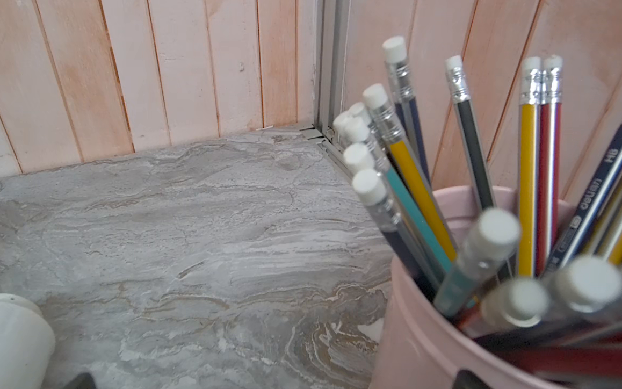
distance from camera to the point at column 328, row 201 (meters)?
0.387 meters
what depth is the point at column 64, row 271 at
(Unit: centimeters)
28.7 centimeters
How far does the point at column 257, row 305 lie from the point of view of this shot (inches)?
10.6 inches
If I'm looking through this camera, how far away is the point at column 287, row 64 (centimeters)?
49.8 centimeters
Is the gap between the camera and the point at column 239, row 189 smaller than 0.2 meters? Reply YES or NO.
NO
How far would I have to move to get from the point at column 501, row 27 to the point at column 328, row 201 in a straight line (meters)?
0.206 meters
